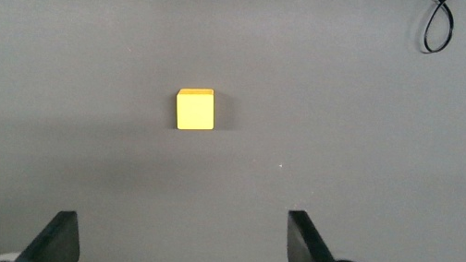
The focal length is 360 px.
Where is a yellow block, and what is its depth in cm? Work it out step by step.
Pixel: (193, 101)
Endpoints: (177, 109), (213, 109)
Size in the image = 213 − 177 = 36 px
True size ≈ 4.9 cm
Distance = focal length × true size ÷ size in the image = 360 × 4.9 ÷ 36 = 49.0 cm
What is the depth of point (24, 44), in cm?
54.0
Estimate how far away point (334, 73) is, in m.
0.536
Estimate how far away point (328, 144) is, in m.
0.554
